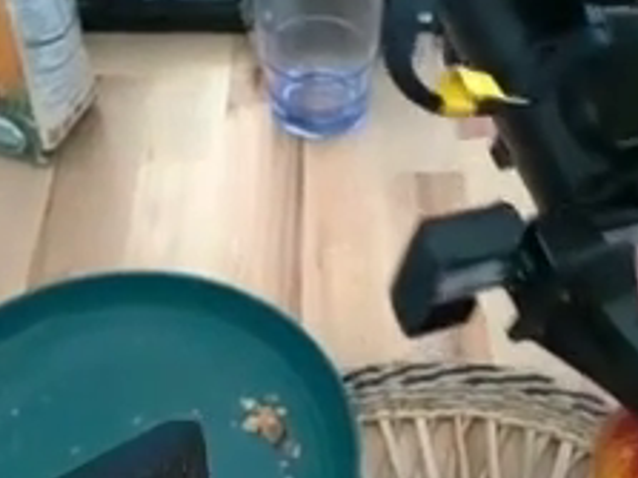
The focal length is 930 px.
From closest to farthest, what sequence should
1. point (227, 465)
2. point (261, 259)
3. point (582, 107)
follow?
point (582, 107) → point (227, 465) → point (261, 259)

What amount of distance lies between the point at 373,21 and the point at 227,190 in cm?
12.2

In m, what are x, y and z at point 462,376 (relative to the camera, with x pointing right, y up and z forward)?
(0.069, -0.066, 0.434)

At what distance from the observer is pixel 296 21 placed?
1.646 ft

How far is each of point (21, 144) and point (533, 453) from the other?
32.4cm

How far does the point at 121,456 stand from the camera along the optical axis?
0.306 ft

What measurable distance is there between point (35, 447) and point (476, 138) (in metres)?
0.30

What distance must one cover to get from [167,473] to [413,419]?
13.37 inches

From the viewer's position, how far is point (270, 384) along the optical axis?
419mm

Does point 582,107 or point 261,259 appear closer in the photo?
point 582,107

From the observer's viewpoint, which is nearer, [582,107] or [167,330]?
[582,107]

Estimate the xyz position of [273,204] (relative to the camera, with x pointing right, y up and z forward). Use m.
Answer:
(-0.023, 0.018, 0.520)

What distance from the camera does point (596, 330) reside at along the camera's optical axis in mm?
297

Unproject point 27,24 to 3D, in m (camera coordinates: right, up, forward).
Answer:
(-0.140, 0.105, 0.483)

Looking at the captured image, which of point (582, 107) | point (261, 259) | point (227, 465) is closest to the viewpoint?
point (582, 107)

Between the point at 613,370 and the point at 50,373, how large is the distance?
0.838ft

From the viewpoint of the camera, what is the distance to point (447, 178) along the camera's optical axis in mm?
531

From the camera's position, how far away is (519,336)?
32.8 centimetres

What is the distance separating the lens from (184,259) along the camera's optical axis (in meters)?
0.50

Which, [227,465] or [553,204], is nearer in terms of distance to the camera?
[553,204]

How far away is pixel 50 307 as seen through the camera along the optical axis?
439 millimetres

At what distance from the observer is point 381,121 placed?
564mm

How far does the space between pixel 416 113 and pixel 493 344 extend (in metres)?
0.18
